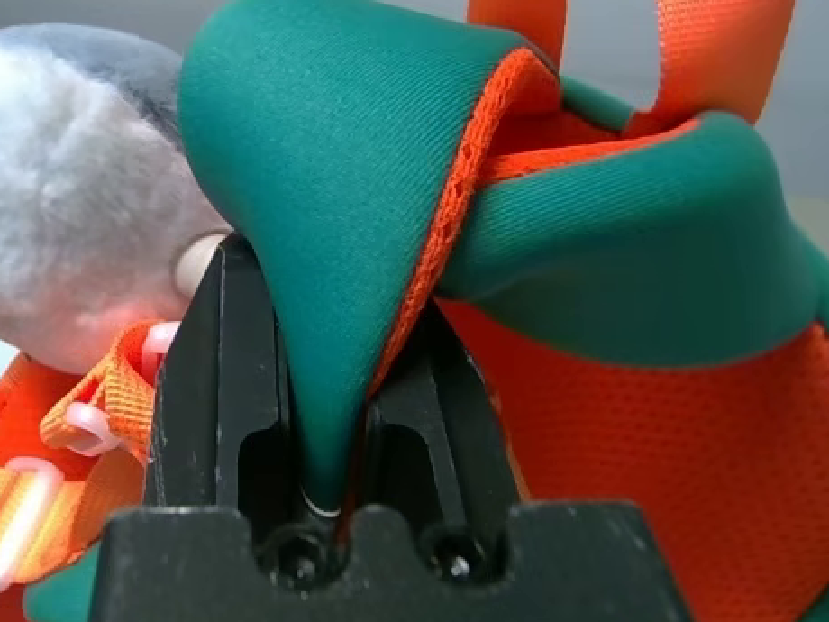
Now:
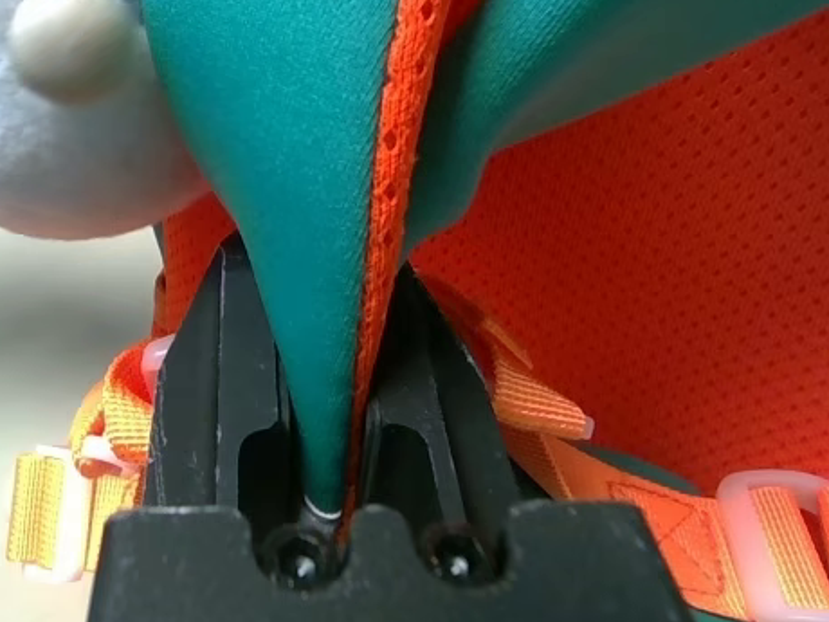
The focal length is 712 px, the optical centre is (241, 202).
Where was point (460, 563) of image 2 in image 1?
on the gripper
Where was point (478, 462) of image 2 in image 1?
on the gripper
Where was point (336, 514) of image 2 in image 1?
moved
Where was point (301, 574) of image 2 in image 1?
on the gripper
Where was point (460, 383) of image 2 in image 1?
on the gripper
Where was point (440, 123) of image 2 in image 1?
moved
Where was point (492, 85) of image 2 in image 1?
moved
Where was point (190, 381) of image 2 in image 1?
on the gripper
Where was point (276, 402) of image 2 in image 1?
on the gripper
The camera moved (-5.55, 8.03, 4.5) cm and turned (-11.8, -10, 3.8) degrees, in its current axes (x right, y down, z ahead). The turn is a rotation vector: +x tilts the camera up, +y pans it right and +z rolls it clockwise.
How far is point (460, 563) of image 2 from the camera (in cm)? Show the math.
Same point in image 1: it moves with the camera, so can't triangulate
Estimated depth ~ 6.4 cm
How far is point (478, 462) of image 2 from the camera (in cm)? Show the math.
Same point in image 1: it moves with the camera, so can't triangulate
Estimated depth ~ 7.2 cm
